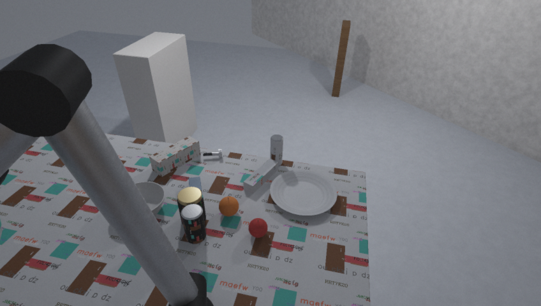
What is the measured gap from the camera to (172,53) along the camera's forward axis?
98.99 inches

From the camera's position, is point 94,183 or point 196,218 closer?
point 94,183

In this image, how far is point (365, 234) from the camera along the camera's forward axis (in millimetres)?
1067

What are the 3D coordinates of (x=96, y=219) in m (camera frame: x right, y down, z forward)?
(-0.603, 0.231, 1.094)

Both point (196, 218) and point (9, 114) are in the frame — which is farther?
point (196, 218)

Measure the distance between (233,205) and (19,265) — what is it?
660 millimetres

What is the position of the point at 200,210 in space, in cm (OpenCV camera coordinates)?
(-21.8, 17.7, 97.5)

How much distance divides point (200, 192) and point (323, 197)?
46.2cm

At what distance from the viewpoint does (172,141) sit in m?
2.728

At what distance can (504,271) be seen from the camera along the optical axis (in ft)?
6.369

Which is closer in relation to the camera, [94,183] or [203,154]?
[94,183]

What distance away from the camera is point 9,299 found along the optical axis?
0.858m

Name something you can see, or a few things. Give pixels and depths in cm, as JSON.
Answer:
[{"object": "can", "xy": [276, 148], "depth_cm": 129.7}, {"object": "box", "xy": [175, 155], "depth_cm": 129.5}, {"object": "plate", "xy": [303, 192], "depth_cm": 122.0}]

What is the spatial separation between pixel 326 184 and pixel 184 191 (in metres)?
0.547

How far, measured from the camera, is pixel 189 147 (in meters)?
1.343

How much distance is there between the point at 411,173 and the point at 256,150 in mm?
1377

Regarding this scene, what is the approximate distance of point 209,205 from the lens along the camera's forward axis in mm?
1160

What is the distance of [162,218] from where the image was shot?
1.105 metres
